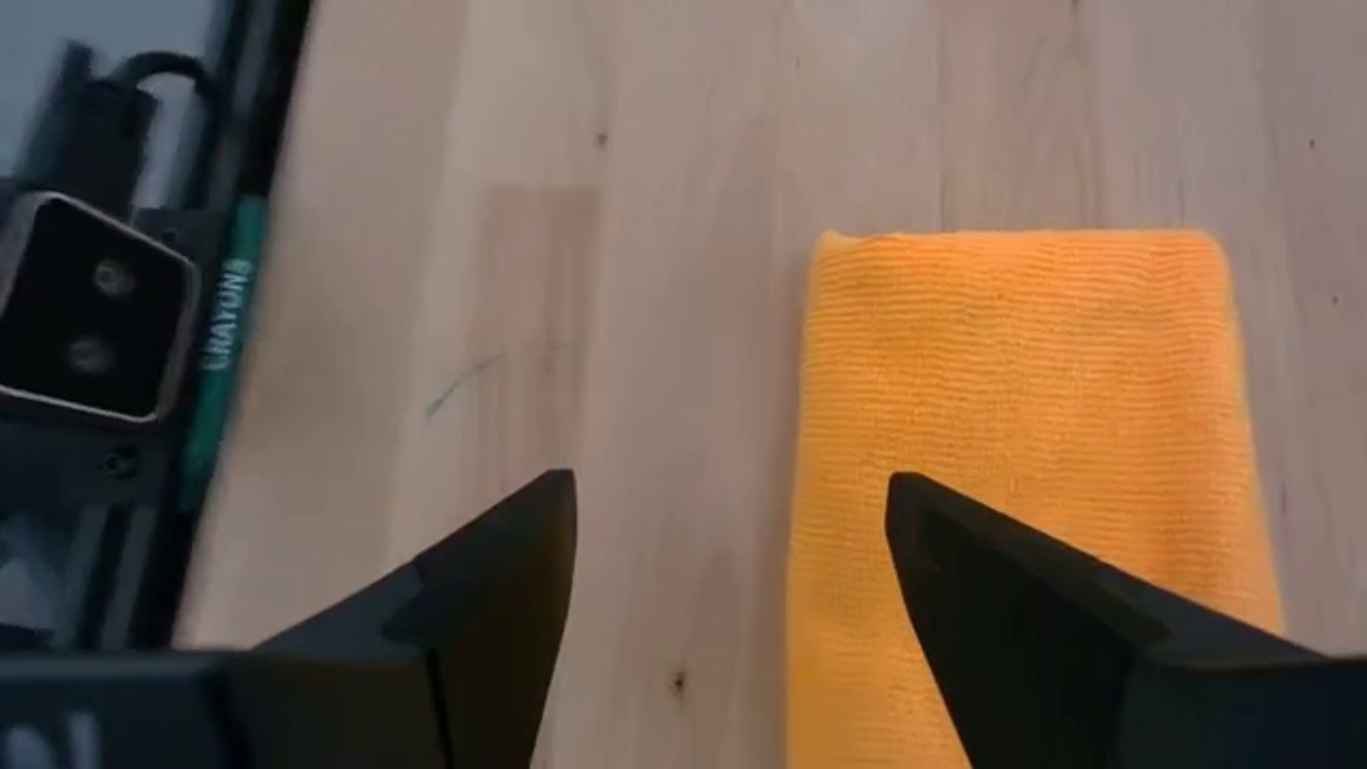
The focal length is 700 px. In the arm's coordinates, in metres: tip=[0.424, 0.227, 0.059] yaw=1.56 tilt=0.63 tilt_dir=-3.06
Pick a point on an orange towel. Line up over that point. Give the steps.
Orange towel: pixel (1022, 359)
Where the gripper would land: (743, 529)
Gap right in the picture ~ 0.062 m
Gap up in the picture ~ 0.036 m
Picture right, in the arm's axes = (cos(yaw), sin(yaw)) = (cos(1.56), sin(1.56)) = (0.011, 1.000)
Picture up, in the arm's axes = (-sin(yaw), cos(yaw)) = (-1.000, 0.011)
Move = gap right * picture right + gap up * picture up = 0.062 * (0.011, 1.000) + 0.036 * (-1.000, 0.011) = (-0.035, 0.062) m
Target = tip + move = (0.424, 0.227) + (-0.035, 0.062) = (0.389, 0.289) m
Distance to move = sqrt((-0.035)**2 + 0.062**2) = 0.071 m
Lined up before the move (within 0.02 m)? 0.071 >= 0.02, so no
